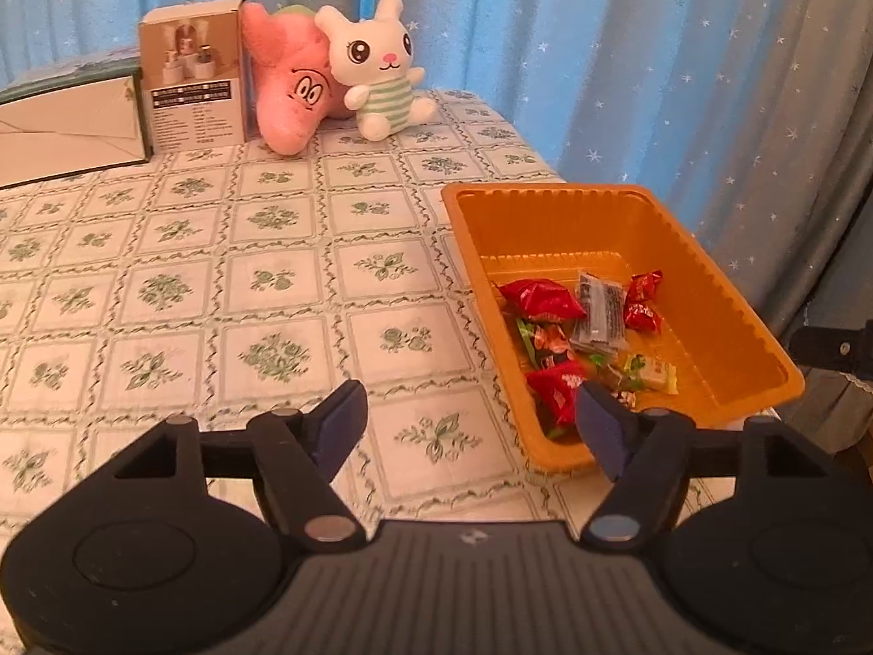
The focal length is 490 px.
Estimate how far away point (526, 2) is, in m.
0.783
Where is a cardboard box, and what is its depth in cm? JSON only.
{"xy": [71, 116], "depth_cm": 43.9}
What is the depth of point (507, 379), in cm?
26.8
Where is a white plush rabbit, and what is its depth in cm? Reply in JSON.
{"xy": [372, 52], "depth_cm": 55.2}
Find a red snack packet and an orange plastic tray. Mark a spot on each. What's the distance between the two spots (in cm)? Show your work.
Red snack packet: pixel (541, 298), depth ≈ 37.1 cm
Orange plastic tray: pixel (512, 231), depth ≈ 45.1 cm
Offset across the image ≈ 6.0 cm
Depth offset = 45.1 − 37.1 = 8.0 cm
Distance = √(offset across the image² + depth offset²) = √(6.0² + 8.0²) = 10.0 cm
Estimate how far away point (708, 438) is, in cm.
8.9
